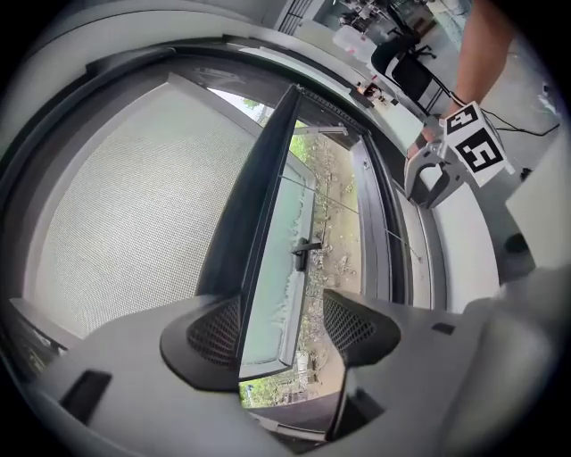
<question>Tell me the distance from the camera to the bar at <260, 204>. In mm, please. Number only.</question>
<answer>133</answer>
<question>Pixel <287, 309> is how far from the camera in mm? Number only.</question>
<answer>413</answer>
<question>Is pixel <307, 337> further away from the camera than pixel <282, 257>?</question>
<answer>Yes</answer>
